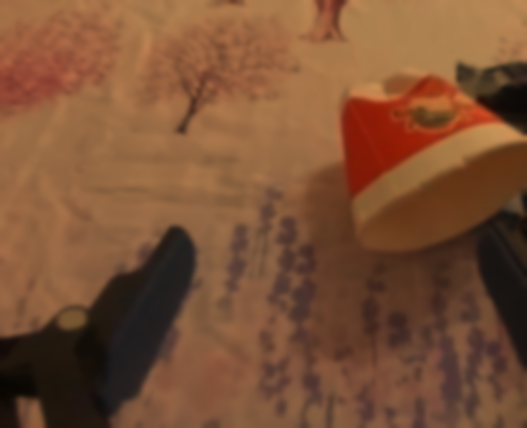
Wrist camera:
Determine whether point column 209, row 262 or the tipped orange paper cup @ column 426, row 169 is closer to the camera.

The tipped orange paper cup @ column 426, row 169

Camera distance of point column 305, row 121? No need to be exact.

About 10 in

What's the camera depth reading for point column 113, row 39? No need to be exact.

About 13 in

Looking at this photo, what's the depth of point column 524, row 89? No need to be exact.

About 8 in

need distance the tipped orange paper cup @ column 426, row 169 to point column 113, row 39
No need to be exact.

About 12 in

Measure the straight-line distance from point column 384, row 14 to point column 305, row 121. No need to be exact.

About 6 in

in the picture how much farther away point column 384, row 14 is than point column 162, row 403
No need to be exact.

About 6 in

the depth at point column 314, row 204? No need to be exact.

About 8 in

